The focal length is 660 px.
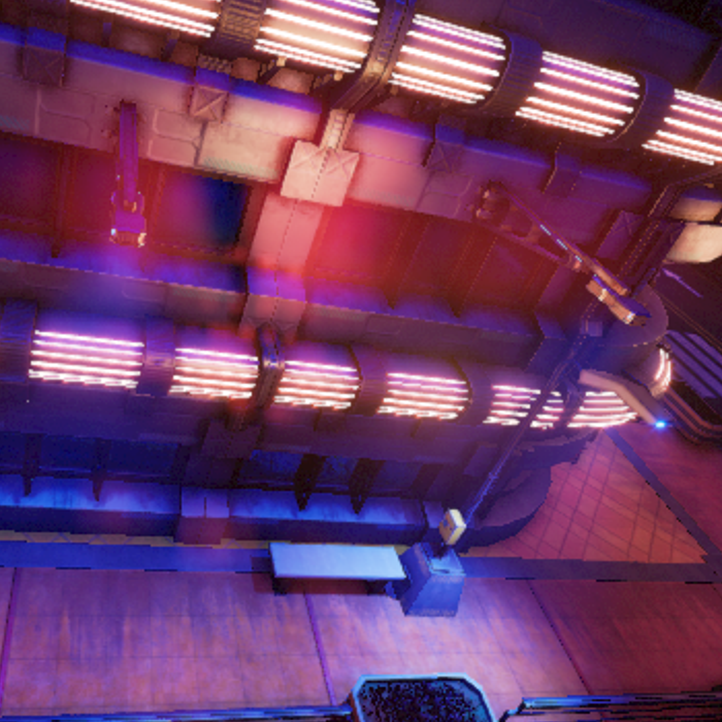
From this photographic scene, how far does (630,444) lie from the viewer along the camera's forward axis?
68.1 ft

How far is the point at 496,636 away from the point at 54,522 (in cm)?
834

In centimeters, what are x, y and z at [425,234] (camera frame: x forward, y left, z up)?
(967, -86, 185)

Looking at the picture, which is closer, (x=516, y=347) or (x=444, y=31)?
(x=444, y=31)

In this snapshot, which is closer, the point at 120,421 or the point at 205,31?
the point at 205,31

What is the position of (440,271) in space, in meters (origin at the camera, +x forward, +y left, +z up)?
(10.89, -1.18, 1.48)

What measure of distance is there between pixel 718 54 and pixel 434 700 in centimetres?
977

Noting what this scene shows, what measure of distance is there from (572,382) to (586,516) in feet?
22.3

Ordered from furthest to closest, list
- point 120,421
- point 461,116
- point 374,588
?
point 374,588
point 120,421
point 461,116

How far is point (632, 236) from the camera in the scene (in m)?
10.5

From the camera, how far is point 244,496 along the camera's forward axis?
12.4m

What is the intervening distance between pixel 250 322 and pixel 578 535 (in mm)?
10595

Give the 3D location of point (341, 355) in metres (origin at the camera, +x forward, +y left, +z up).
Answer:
(10.07, 0.37, 0.11)

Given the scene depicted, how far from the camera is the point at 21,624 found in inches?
380

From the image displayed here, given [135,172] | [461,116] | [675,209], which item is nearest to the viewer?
[135,172]

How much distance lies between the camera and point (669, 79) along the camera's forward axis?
360 inches

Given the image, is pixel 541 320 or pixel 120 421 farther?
pixel 541 320

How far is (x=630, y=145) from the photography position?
8.62m

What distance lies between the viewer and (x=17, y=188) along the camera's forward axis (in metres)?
7.98

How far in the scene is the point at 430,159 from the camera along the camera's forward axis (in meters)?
8.66

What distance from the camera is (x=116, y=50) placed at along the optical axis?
6879 millimetres

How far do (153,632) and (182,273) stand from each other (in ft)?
19.1

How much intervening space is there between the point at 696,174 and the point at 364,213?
174 inches
